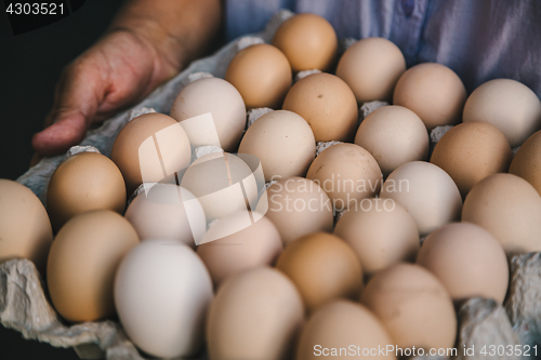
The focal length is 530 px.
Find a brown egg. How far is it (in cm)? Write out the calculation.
Location: (88, 264)
Opposite edges: (68, 319), (107, 210)
Size in the image = √((107 - 68)² + (319 - 210)²) = 116 px
Actual size ≈ 5.3 cm
Depth = focal length · actual size / size in the image = 530 · 5.3 / 116 = 24.2 cm
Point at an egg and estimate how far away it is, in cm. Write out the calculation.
Location: (163, 298)
Opposite edges: (154, 240), (173, 357)
Size in the image = √((173 - 154)² + (357 - 240)²) = 119 px
Actual size ≈ 5.1 cm
Depth = focal length · actual size / size in the image = 530 · 5.1 / 119 = 22.7 cm
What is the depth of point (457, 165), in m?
0.29
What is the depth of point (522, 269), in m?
0.25
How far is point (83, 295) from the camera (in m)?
0.24
